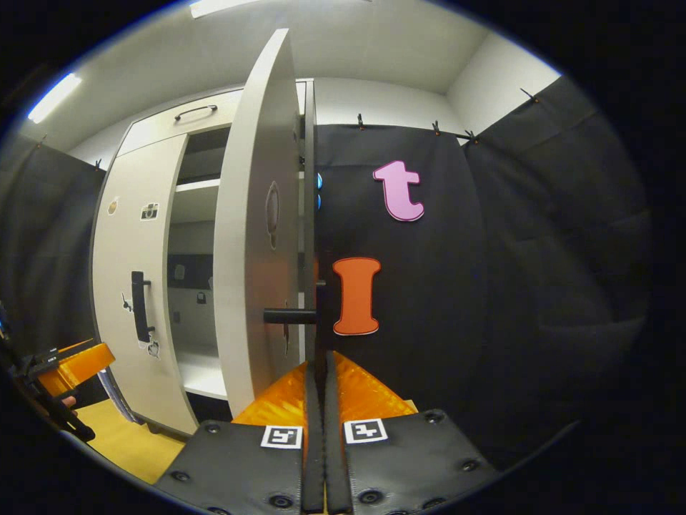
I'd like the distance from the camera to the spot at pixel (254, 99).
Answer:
About 0.102 metres.
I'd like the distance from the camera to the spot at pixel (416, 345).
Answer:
About 0.803 metres.
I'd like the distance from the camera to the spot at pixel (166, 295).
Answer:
About 0.321 metres.
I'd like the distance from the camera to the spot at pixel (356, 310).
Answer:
About 0.809 metres.
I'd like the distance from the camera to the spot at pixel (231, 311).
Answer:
About 0.090 metres.
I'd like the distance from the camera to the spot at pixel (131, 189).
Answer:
About 0.316 metres.
